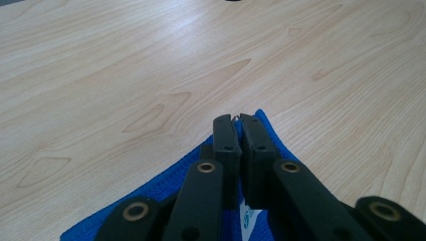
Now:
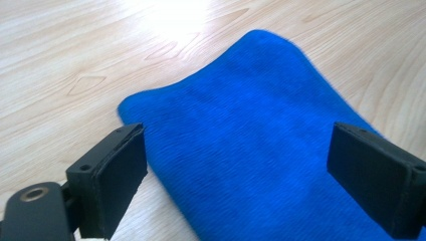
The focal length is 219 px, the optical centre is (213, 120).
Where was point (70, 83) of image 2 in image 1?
[24, 168]
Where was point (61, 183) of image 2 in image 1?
out of view
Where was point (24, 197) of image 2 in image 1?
on the gripper
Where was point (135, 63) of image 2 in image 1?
[109, 138]
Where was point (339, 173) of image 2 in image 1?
on the gripper
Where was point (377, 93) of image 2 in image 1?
[397, 184]
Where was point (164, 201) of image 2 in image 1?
out of view
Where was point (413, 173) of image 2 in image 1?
on the gripper
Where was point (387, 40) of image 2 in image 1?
[406, 107]
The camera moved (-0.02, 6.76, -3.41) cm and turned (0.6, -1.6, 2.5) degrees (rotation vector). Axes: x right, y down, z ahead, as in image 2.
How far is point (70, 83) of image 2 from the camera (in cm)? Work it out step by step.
Match in image 1: (24, 168)
Lens distortion: small
With the camera's turn undone = (24, 168) rotated by (-0.6, 1.6, -2.5) degrees = (36, 177)
Shift in y = 177 - 83 = 94 px
Pixels from centre = 177 - 120 = 57 px
Depth = (focal length * move down - pixels from centre * move ahead) / shift = (219 * 6.76 - 57 * (-3.41)) / 94 = (1480.44 - (-194.37)) / 94 = 1674.81 / 94 = 17.8 cm
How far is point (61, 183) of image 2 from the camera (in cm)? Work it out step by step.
Match in image 1: out of view, so can't triangulate
Estimated depth: about 13.7 cm
